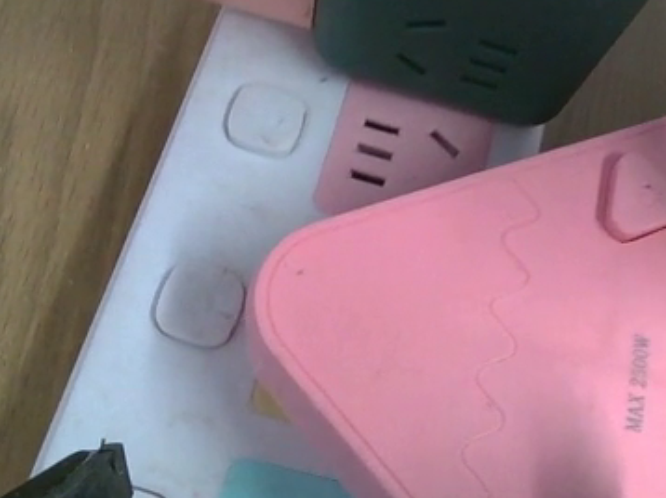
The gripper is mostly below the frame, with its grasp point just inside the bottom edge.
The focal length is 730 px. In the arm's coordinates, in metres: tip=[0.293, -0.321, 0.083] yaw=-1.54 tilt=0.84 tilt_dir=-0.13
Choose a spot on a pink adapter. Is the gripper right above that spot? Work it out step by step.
Pink adapter: at (521, 350)
Spot straight below the gripper: (403, 496)
Error right in the picture ≈ 0.019 m
Error up in the picture ≈ 0.022 m
Picture right, in the arm's axes = (cos(yaw), sin(yaw)) = (cos(-1.54), sin(-1.54)) = (0.031, -1.000)
Picture up, in the arm's axes = (-sin(yaw), cos(yaw)) = (1.000, 0.031)
Move = error right × picture right + error up × picture up = 0.019 × (0.031, -1.000) + 0.022 × (1.000, 0.031) = (0.023, -0.018) m
Target = tip + move = (0.293, -0.321) + (0.023, -0.018) = (0.316, -0.339) m
Length of the move = √(0.023² + (-0.018)²) = 0.029 m
Lined up (within 0.02 m)? 0.029 ≥ 0.02, so no
